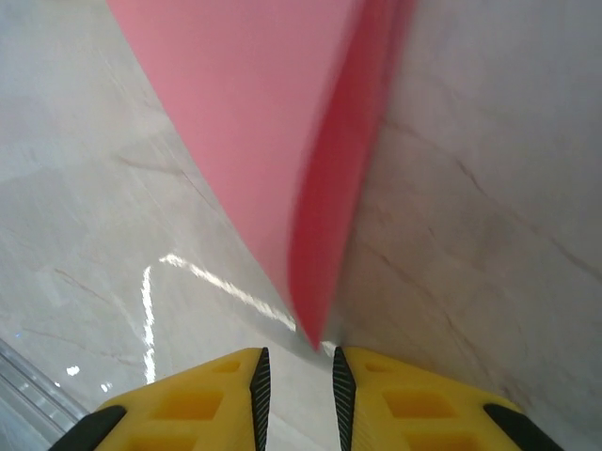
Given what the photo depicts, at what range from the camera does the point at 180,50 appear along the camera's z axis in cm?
8.0

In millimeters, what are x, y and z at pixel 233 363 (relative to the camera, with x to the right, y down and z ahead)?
(-14, 30, 80)

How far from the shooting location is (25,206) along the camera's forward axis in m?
0.144

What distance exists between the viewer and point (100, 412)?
0.061 meters

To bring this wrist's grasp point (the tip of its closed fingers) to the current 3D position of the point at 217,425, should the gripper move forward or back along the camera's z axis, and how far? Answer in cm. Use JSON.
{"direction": "back", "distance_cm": 3.5}

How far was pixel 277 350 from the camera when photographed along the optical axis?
0.337 ft

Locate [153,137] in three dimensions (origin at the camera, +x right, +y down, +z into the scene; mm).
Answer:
(-37, -23, 95)

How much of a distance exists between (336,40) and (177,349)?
0.111 m

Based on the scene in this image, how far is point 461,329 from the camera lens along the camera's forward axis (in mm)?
73

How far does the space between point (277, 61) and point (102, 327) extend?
5.26 inches

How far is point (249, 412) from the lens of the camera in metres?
0.065

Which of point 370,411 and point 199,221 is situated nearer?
point 370,411

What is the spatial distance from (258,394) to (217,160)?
0.053 m

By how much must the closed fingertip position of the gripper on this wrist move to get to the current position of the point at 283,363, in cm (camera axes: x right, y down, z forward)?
(-0.5, 0.3, 1.1)

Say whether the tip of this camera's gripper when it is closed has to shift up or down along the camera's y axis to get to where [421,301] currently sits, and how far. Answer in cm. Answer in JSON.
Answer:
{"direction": "up", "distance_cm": 2.0}

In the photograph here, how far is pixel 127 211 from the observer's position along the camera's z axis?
4.44 inches

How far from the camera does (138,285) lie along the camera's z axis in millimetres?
125

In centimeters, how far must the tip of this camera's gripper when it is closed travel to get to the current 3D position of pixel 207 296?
3.5

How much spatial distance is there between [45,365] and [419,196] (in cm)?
22.7

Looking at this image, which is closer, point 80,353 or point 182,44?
point 182,44

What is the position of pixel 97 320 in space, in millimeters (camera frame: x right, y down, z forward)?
(-82, 39, 151)

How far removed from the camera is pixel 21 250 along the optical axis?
161 mm

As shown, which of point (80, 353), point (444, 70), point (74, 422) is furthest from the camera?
point (74, 422)

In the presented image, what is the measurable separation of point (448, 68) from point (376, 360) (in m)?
0.059

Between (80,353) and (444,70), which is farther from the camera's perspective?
(80,353)

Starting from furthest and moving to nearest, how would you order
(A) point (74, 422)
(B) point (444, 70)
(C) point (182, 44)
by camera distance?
1. (A) point (74, 422)
2. (C) point (182, 44)
3. (B) point (444, 70)

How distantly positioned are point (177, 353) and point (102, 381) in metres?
0.071
